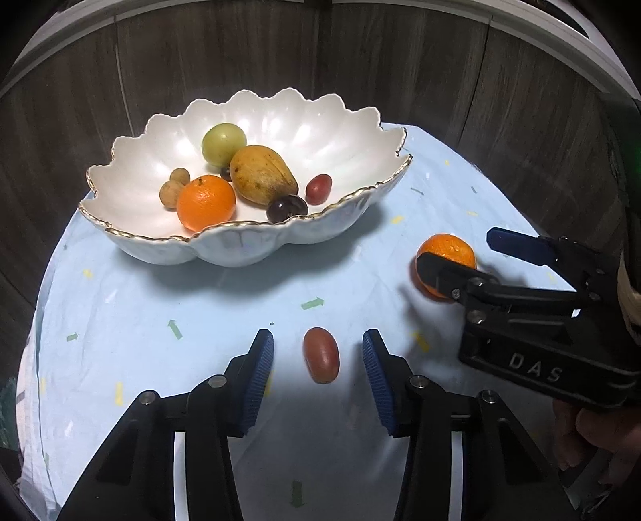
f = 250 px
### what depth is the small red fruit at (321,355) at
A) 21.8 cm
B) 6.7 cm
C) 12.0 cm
C) 12.0 cm

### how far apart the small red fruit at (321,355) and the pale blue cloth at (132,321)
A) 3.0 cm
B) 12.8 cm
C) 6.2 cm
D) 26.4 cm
B) 12.8 cm

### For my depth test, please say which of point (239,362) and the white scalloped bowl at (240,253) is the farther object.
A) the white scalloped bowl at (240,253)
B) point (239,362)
A) the white scalloped bowl at (240,253)

